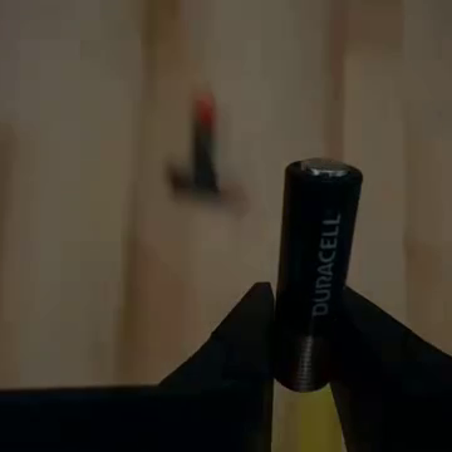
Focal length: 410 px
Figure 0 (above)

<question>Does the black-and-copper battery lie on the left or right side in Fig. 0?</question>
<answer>right</answer>
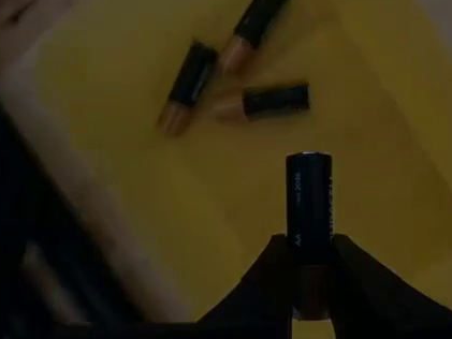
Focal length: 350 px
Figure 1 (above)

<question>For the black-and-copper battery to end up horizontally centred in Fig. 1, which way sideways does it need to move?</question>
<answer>left</answer>
